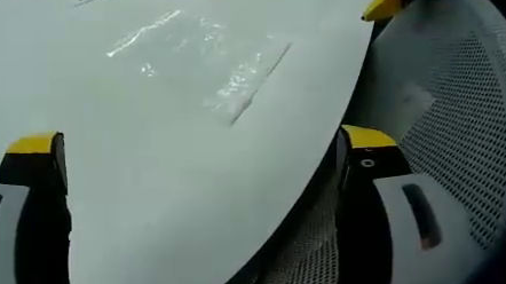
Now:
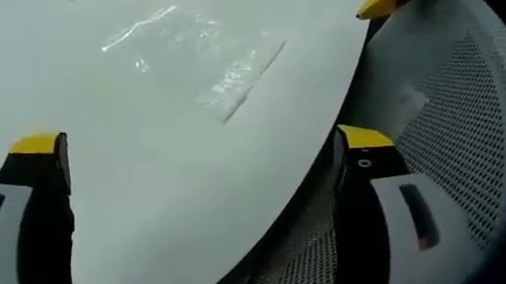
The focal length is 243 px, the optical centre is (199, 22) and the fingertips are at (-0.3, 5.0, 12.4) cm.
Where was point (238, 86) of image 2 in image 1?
[244, 89]
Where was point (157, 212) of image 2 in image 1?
[162, 217]
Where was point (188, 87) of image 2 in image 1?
[193, 91]
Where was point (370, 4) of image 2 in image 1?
[375, 5]
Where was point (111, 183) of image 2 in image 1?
[115, 188]
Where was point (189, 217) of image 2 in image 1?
[195, 221]
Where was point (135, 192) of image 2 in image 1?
[140, 197]
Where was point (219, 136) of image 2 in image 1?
[224, 140]
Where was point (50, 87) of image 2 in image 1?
[55, 92]
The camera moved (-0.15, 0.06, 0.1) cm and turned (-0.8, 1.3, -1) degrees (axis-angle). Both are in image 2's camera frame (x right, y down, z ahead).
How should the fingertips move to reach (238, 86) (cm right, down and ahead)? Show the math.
In image 1: (244, 89)
Lens distortion: small
With the camera's turn undone = (244, 89) rotated by (0.8, -1.3, 1) degrees = (237, 86)
Disparity in x = 237 − 238 = -1 px, too small to triangulate
Depth by eye ≈ 26.5 cm
Right of the camera ≈ 4.4 cm
Down from the camera ≈ 7.3 cm
Offset = (right, down, depth) − fingertips = (4.4, 7.3, 26.5) − (-0.3, 5.0, 12.4) = (4.7, 2.3, 14.1) cm
Between the fingers? no
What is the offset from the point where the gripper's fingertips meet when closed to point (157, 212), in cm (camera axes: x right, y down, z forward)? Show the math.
In image 1: (162, 217)
Lens distortion: too large to triangulate
Depth by eye ≈ 14.0 cm
Right of the camera ≈ -3.2 cm
Down from the camera ≈ 14.4 cm
Offset = (right, down, depth) − fingertips = (-3.2, 14.4, 14.0) − (-0.3, 5.0, 12.4) = (-2.9, 9.4, 1.6) cm
Between the fingers? no
